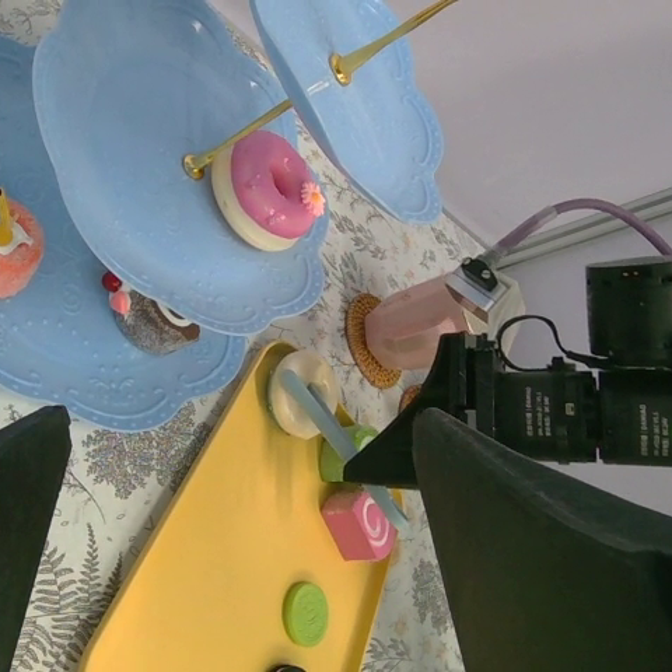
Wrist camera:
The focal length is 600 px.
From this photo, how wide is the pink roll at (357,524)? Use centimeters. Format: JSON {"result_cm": 5}
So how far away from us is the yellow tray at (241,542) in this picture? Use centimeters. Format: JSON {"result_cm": 43}
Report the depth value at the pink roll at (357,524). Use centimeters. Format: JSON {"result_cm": 48}
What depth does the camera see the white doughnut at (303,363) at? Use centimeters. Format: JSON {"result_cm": 48}
